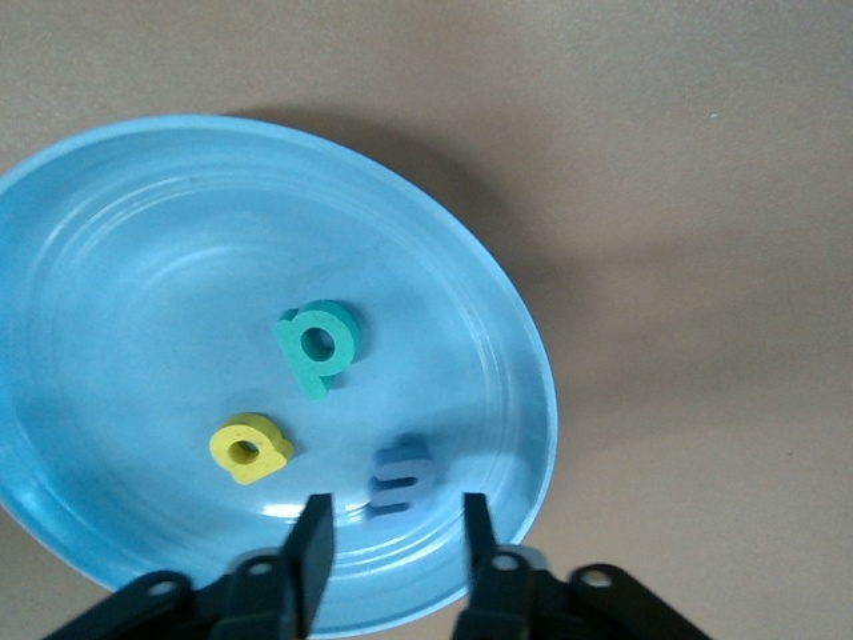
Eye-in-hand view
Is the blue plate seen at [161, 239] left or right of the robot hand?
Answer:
The answer is left.
